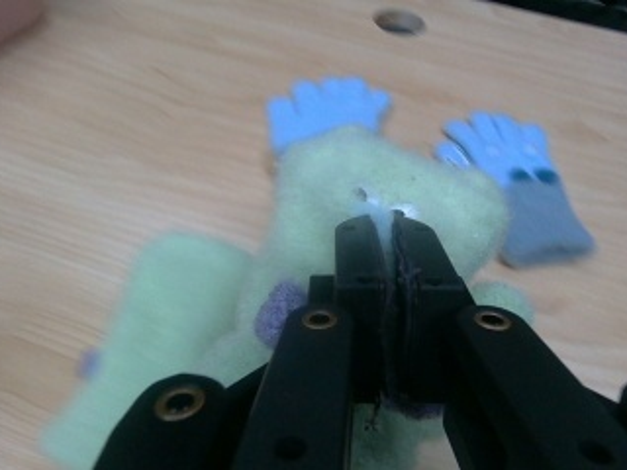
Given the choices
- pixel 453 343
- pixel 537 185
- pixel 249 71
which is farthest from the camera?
pixel 249 71

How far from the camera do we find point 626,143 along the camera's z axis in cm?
31.0

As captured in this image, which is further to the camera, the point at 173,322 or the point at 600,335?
the point at 600,335

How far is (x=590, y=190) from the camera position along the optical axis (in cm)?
27.9

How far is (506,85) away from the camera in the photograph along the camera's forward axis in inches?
13.72

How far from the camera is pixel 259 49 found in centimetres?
36.5

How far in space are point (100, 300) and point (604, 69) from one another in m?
0.44

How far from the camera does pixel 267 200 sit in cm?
26.4

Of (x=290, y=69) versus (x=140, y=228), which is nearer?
(x=140, y=228)

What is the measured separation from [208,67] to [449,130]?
19.6 centimetres

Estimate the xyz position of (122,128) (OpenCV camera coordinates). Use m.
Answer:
(-0.130, -0.073, 0.299)

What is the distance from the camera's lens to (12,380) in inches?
7.76

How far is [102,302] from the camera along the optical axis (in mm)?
221

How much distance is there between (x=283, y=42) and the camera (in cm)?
37.3

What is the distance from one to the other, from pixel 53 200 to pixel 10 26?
18.7 cm

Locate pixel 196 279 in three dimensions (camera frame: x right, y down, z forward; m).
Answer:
(-0.053, 0.020, 0.199)

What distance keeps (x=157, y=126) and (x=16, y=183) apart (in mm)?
91

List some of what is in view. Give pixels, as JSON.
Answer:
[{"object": "green mitten", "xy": [385, 210]}]
